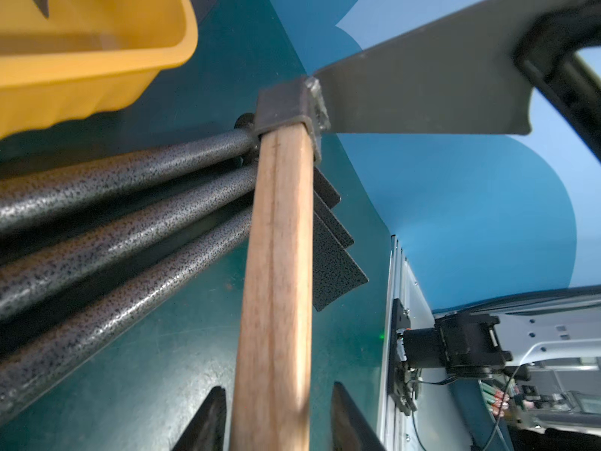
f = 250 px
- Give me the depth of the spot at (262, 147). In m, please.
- 0.130 m.
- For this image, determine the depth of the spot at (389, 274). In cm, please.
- 56.7 cm.
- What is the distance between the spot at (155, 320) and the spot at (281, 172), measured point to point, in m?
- 0.116 m.
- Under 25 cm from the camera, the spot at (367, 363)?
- No.
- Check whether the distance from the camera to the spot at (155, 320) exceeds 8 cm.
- Yes.
